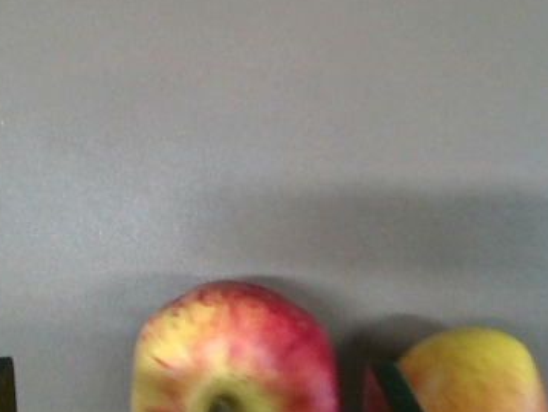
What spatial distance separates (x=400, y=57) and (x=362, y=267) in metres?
0.085

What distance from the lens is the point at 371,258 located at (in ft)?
0.774

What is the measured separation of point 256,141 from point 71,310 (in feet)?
0.332

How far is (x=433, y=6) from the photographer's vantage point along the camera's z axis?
0.240m

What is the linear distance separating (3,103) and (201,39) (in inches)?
3.46

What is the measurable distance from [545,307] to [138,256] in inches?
6.22

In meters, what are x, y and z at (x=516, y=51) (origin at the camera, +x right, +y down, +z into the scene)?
(0.096, -0.062, 0.239)

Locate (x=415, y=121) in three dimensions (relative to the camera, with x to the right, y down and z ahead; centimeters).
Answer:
(5.6, -3.4, 23.8)

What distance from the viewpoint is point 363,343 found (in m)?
0.235

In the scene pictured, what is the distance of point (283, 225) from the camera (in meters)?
0.237

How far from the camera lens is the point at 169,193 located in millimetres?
238

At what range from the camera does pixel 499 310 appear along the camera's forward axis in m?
0.235

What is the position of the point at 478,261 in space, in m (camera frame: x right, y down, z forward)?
(0.078, 0.021, 0.236)

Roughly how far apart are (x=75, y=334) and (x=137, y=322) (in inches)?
1.01

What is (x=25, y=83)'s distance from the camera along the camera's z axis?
240 millimetres

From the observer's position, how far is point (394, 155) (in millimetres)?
238

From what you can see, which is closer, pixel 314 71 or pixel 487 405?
pixel 487 405

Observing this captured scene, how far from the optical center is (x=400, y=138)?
9.37 inches

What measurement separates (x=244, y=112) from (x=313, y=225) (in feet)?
0.174

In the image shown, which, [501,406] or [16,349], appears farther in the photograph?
[16,349]
